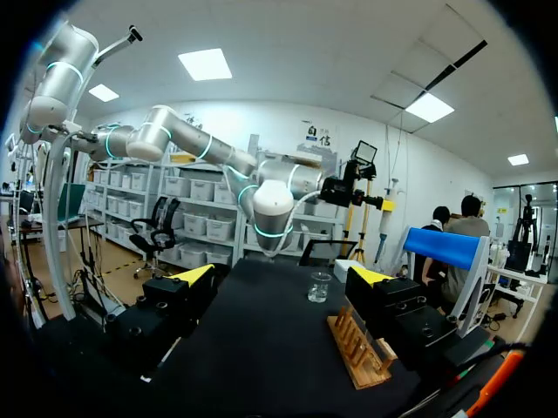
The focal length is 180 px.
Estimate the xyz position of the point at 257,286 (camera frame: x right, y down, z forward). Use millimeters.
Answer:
(-84, 278, 568)

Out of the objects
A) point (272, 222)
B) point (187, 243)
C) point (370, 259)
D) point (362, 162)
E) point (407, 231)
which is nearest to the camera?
point (272, 222)

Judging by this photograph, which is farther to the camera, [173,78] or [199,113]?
[199,113]

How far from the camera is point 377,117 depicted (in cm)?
248.3

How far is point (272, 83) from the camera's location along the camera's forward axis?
210.7 centimetres

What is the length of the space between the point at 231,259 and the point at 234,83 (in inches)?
94.63

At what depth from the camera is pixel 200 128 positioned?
2561 millimetres

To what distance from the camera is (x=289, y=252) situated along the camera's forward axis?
1.99 m

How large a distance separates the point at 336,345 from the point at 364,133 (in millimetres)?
2940

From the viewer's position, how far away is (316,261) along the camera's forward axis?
1279 mm

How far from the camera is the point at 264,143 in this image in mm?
2556

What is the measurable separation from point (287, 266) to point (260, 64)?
217.0cm

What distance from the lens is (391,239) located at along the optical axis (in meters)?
2.53

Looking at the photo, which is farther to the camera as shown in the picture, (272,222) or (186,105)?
(186,105)

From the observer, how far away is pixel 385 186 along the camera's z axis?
2565mm

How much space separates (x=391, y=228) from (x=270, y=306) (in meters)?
2.73

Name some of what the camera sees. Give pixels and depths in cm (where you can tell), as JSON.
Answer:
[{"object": "beaker", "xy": [319, 287]}, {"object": "blue stand", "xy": [445, 248]}, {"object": "rack", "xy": [358, 348], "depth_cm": 23.3}]

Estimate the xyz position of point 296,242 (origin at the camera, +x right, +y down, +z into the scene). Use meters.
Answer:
(0.144, 0.425, 1.987)
